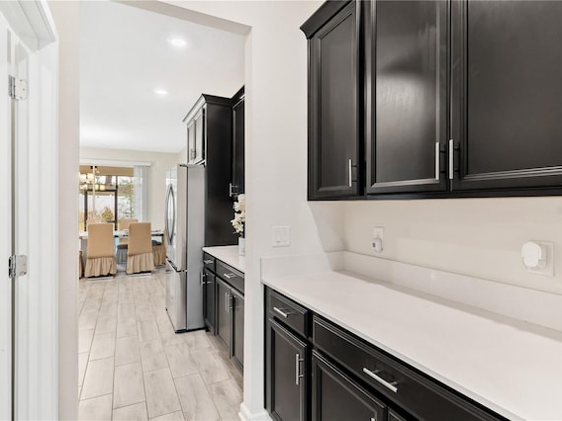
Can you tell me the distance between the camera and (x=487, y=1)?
3.27ft

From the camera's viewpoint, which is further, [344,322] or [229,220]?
[229,220]

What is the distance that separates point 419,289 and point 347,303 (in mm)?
456

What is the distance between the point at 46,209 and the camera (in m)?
1.32

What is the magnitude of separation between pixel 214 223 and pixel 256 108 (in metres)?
1.86

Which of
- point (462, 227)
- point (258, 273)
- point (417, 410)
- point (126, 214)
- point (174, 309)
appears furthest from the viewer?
point (126, 214)

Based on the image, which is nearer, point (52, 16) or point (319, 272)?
point (52, 16)

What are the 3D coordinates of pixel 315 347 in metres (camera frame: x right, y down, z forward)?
(0.15, 0.59, 1.36)

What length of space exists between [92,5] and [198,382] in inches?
109

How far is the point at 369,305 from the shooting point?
1331mm

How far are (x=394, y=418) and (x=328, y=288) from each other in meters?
0.70

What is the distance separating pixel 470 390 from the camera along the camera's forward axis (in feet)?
2.43

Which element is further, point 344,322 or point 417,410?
point 344,322

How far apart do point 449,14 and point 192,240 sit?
2855 millimetres

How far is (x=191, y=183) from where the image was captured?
328 centimetres

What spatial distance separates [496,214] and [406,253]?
0.50m

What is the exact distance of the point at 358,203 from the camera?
1966 mm

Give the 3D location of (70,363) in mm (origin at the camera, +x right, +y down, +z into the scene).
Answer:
(-978, 710, 1441)

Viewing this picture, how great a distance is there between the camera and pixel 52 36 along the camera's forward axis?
1.32 meters

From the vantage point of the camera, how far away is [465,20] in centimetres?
105

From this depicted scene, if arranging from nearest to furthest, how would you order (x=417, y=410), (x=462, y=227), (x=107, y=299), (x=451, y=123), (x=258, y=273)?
(x=417, y=410)
(x=451, y=123)
(x=462, y=227)
(x=258, y=273)
(x=107, y=299)

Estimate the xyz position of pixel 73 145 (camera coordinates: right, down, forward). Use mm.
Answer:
(-971, -304, 1452)

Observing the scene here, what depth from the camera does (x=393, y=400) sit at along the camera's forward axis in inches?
37.8
